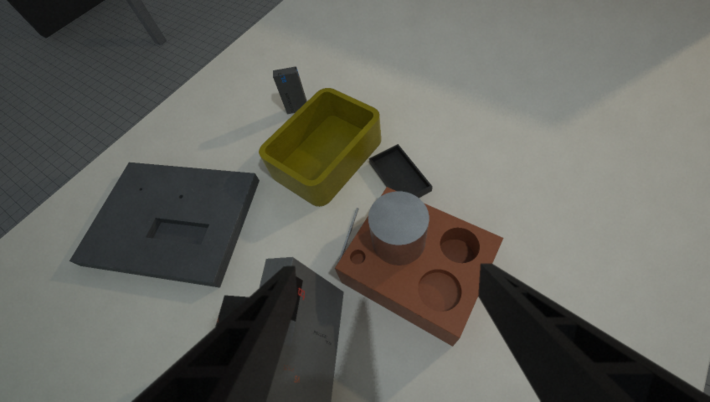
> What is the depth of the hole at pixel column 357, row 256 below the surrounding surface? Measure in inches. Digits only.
0.4
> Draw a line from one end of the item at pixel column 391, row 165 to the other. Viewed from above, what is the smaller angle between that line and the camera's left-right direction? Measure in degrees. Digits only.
62
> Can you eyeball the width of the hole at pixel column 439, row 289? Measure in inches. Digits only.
1.5
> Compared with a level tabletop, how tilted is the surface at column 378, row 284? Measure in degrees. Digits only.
0
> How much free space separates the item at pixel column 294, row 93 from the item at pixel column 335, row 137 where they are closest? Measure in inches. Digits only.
1.1
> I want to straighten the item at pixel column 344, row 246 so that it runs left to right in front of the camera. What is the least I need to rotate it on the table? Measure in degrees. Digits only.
73
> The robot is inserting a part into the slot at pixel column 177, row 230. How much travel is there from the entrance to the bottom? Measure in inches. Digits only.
0.5
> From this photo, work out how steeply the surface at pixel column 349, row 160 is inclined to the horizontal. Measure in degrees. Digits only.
90
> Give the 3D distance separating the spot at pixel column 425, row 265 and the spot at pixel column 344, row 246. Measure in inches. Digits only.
4.1
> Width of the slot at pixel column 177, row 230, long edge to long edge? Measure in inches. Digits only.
1.0
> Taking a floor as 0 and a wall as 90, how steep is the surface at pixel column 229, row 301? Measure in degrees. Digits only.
0
